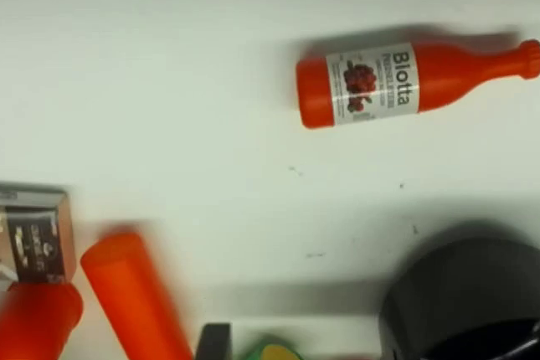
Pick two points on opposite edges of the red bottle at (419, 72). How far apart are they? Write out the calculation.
Physical span ≈ 2.9 cm
Edges: (415, 43), (425, 110)
Span in the image = √((425 − 415)² + (110 − 43)²) = 68 px
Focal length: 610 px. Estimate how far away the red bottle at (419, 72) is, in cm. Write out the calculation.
Depth = focal length × physical span ÷ span in the image = 610 × 2.9 ÷ 68 = 26.0 cm
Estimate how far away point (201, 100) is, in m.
0.305
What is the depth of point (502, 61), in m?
0.273
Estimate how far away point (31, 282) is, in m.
0.338
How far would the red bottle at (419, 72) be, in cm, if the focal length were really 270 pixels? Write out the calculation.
Depth = focal length × physical span ÷ span in the image = 270 × 2.9 ÷ 68 = 11.5 cm
